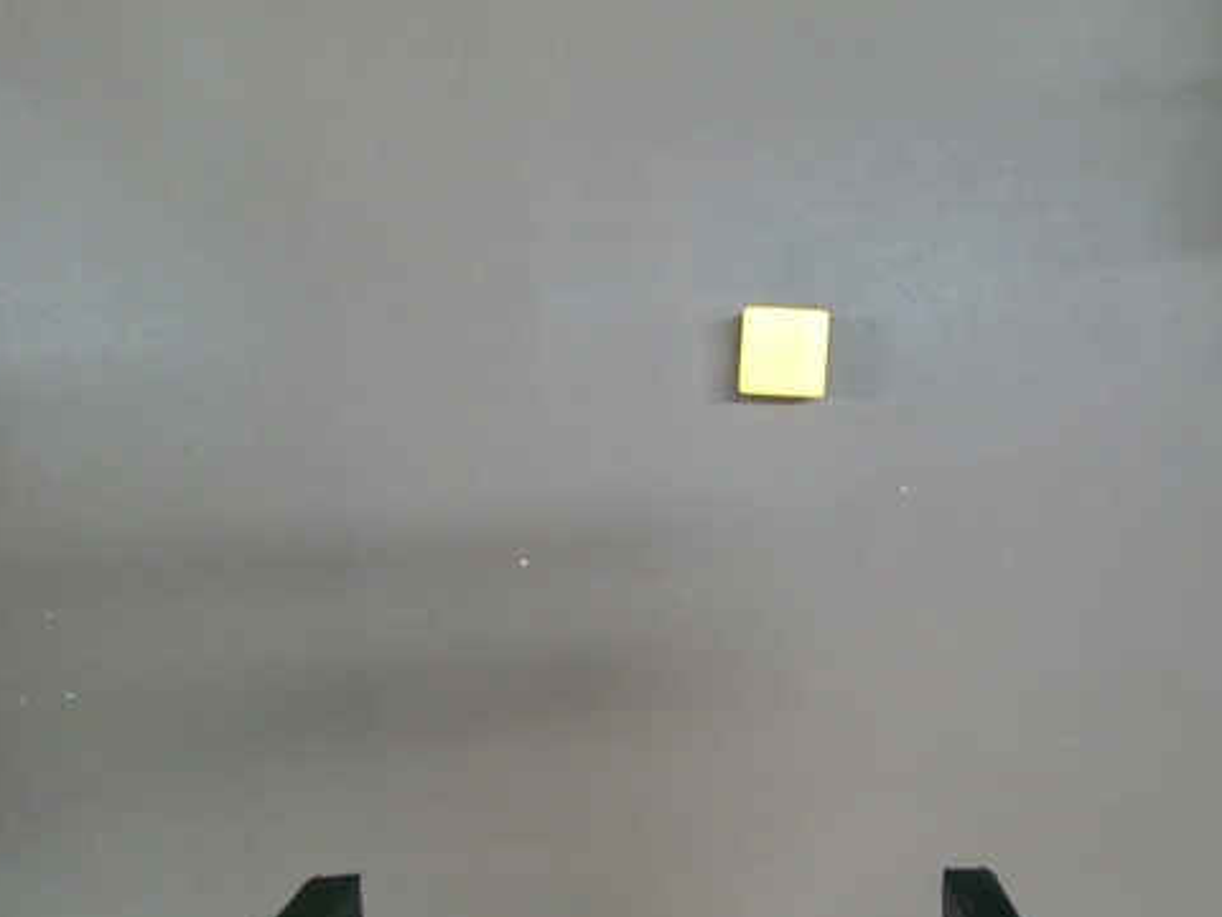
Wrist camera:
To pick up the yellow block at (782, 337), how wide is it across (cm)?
About 5.0 centimetres across.
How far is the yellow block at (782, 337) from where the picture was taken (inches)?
Looks like 22.9 inches.
